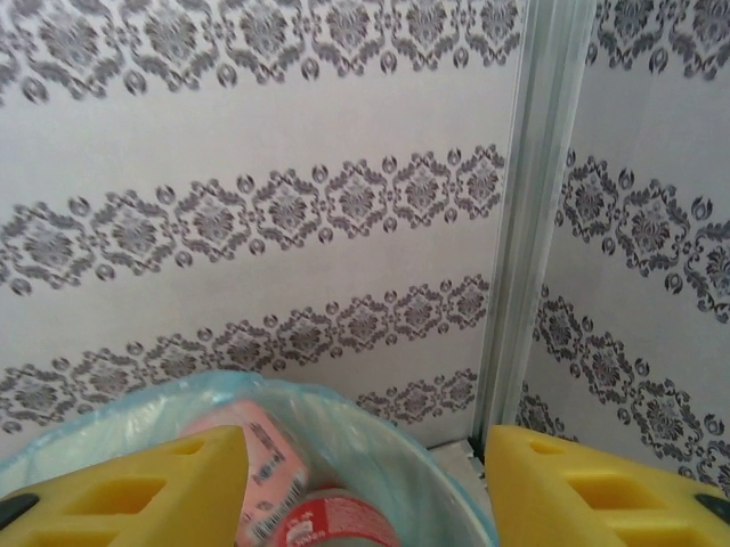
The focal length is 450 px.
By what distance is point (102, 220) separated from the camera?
33.3 centimetres

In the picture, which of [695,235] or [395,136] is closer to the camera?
[695,235]

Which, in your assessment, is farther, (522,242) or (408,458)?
(522,242)

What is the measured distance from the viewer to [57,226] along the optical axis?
325 millimetres

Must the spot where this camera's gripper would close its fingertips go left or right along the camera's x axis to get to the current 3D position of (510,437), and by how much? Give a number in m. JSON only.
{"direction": "right", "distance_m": 0.026}

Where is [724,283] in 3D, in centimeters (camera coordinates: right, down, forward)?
(22.2, 0.3, 27.4)

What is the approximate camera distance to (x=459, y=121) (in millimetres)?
378

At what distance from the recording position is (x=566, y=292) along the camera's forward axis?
41.7cm

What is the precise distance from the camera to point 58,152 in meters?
0.303

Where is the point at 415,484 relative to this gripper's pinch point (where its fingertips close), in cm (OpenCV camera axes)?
(2.3, 6.1, 11.4)

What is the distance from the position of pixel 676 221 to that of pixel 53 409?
1.709 ft

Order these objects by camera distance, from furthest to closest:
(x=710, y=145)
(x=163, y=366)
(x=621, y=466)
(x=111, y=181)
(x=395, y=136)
1. (x=163, y=366)
2. (x=395, y=136)
3. (x=111, y=181)
4. (x=710, y=145)
5. (x=621, y=466)

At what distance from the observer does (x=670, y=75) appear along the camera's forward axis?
11.07 inches

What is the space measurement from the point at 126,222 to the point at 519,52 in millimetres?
339

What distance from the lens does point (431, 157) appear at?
1.270 feet

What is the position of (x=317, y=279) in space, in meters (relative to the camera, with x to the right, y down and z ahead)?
(-0.044, 0.001, 0.414)

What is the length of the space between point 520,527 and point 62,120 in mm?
349

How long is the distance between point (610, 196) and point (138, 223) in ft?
1.198

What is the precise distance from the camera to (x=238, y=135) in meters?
0.333

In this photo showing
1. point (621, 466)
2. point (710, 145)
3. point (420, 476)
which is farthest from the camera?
point (710, 145)

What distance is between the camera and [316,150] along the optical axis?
1.167 ft

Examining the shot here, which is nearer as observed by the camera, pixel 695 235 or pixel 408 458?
pixel 408 458

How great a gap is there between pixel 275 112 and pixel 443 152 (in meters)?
0.146

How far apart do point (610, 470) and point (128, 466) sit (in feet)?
0.254

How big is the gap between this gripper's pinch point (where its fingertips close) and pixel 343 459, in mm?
147

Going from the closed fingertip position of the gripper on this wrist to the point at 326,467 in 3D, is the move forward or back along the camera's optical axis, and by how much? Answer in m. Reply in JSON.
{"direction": "forward", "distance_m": 0.131}

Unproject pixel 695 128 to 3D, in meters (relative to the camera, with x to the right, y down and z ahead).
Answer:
(0.203, -0.092, 0.273)
